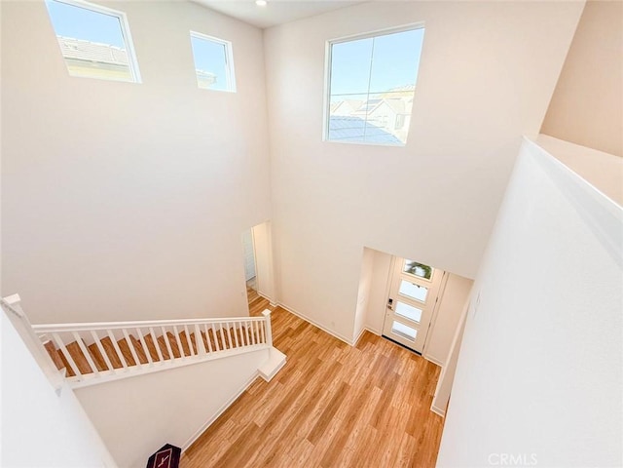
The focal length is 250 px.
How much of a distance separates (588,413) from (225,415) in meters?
4.27

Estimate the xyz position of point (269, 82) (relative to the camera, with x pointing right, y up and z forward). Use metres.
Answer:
(-0.72, 2.56, 4.16)

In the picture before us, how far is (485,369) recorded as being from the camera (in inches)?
46.7

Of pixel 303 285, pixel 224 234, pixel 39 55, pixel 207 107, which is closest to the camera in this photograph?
pixel 39 55

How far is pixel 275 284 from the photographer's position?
19.1ft

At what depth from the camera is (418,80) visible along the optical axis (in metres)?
2.90

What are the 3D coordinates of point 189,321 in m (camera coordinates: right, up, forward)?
(-1.42, -1.01, 2.85)

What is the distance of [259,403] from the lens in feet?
12.3

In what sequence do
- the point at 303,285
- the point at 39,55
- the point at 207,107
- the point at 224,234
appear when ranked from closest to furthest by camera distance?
the point at 39,55, the point at 207,107, the point at 224,234, the point at 303,285

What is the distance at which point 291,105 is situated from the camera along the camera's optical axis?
4.03 m

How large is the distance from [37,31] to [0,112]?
2.55 ft

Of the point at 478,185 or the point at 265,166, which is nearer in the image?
the point at 478,185

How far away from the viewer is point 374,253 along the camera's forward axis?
4.61 m

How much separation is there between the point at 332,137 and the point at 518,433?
3.81 metres

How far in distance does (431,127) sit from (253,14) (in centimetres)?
285

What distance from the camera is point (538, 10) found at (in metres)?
2.16

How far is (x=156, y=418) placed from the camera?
2.71 meters

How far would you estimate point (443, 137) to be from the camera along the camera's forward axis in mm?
2922

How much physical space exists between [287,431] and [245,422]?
613 mm

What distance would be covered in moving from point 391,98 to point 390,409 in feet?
14.7

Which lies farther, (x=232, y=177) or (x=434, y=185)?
(x=232, y=177)

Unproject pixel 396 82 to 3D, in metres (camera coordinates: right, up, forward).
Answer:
(1.09, 1.94, 3.14)
